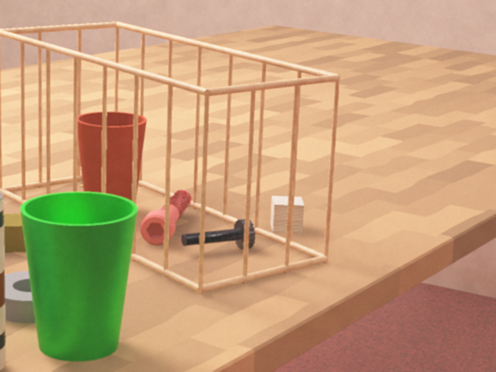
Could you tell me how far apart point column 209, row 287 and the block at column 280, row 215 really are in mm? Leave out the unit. 188
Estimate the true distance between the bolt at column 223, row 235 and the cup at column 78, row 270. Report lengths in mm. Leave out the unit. 294
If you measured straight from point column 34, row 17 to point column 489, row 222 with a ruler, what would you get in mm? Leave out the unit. 2976
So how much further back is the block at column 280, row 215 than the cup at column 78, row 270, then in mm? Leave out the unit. 339
